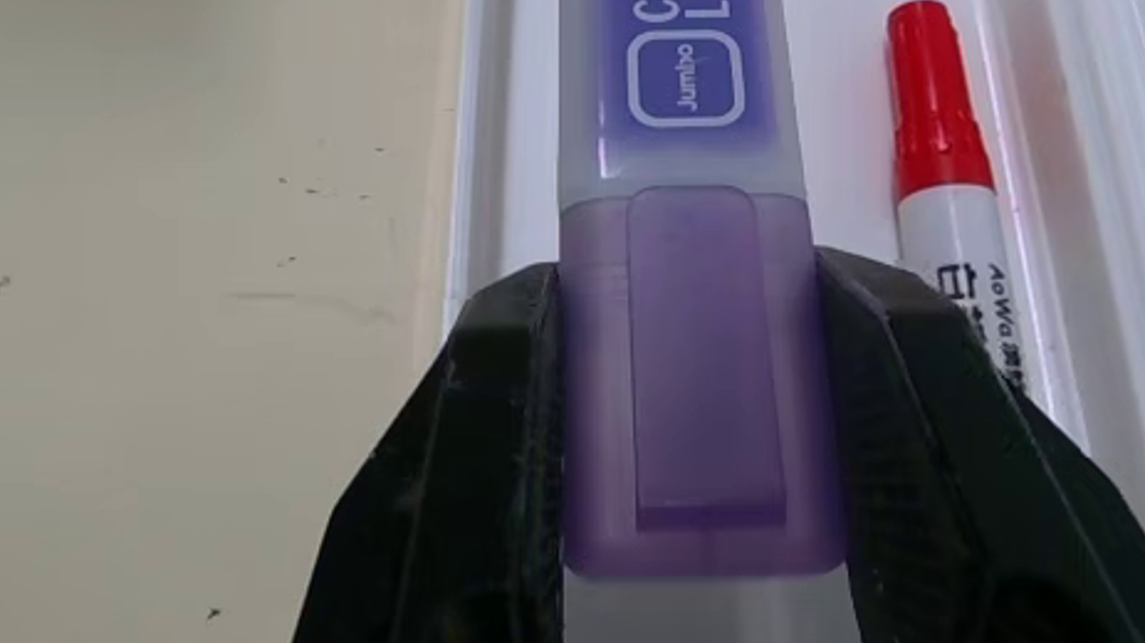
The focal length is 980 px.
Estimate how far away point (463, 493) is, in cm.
6.6
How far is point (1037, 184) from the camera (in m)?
0.163
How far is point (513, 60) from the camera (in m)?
0.162
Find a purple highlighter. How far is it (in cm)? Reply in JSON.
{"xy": [701, 453], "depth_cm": 8.7}
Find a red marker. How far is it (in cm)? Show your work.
Position in the image: (948, 218)
Opposite edges: (899, 210), (996, 192)
Size in the image = √((996 - 899)² + (210 - 192)²) = 99 px
Actual size ≈ 1.5 cm
Distance from the camera = focal length × actual size / size in the image = 980 × 1.5 / 99 = 14.8 cm
